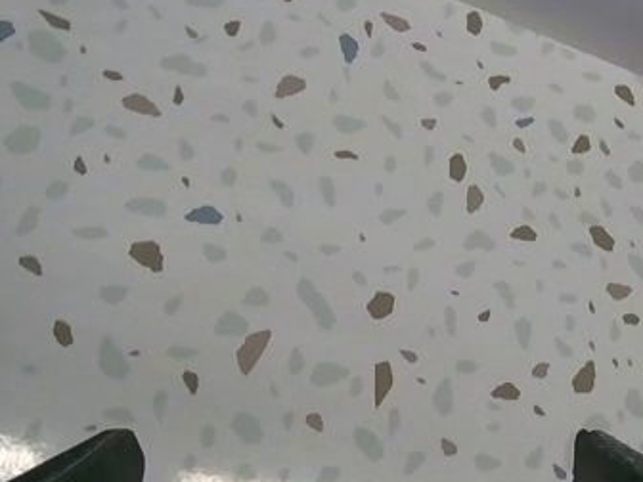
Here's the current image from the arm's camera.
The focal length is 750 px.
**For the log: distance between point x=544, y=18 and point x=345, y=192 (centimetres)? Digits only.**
22.8

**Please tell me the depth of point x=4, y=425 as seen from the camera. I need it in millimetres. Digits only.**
349

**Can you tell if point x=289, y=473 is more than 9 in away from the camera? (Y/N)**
Y

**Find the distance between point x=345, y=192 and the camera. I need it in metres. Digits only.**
0.448

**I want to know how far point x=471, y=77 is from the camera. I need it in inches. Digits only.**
20.1

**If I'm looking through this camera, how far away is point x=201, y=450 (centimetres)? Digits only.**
36.9

